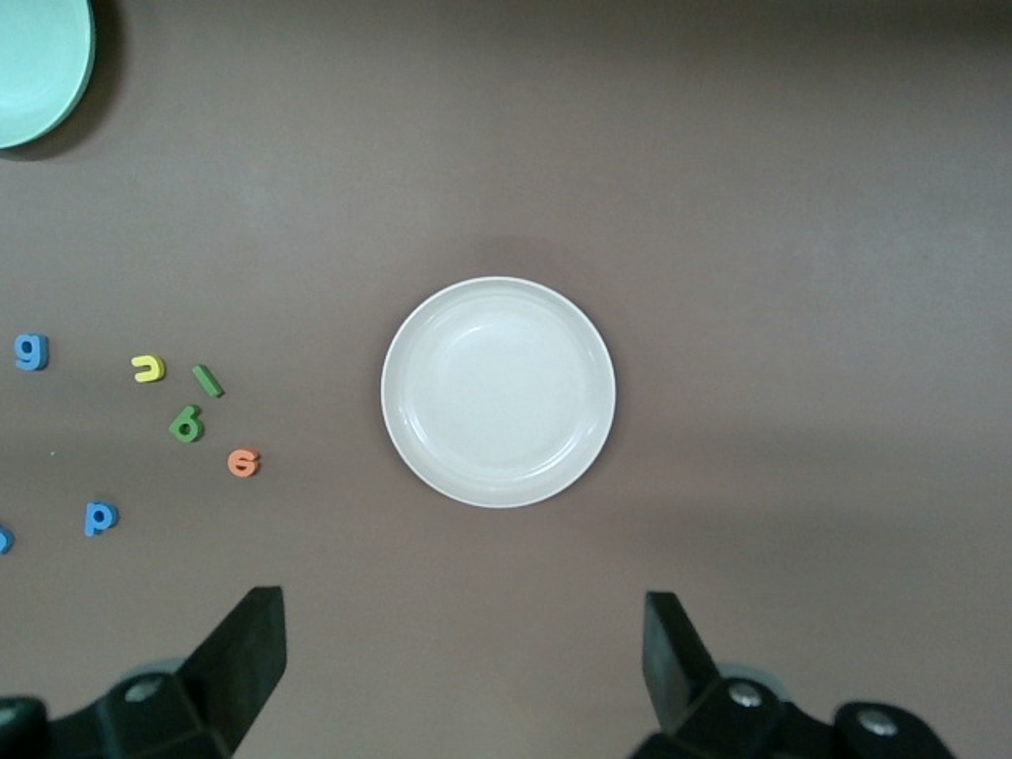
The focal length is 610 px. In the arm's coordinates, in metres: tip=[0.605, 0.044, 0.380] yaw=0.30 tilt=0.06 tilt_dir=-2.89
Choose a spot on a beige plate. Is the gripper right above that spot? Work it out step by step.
Beige plate: at (498, 391)
Going straight down, the gripper lands at: (518, 401)
Gap right in the picture: about -0.017 m
Gap up in the picture: about 0.009 m
Picture right, in the arm's axes = (cos(yaw), sin(yaw)) = (cos(0.30), sin(0.30)) = (0.955, 0.296)
Picture up, in the arm's axes = (-sin(yaw), cos(yaw)) = (-0.296, 0.955)
Move = gap right * picture right + gap up * picture up = -0.017 * (0.955, 0.296) + 0.009 * (-0.296, 0.955) = (-0.019, 0.004) m
Target = tip + move = (0.605, 0.044) + (-0.019, 0.004) = (0.586, 0.048) m
Distance to move = sqrt((-0.019)^2 + 0.004^2) = 0.019 m
Lined up (within 0.02 m)? 0.019 < 0.02, so yes
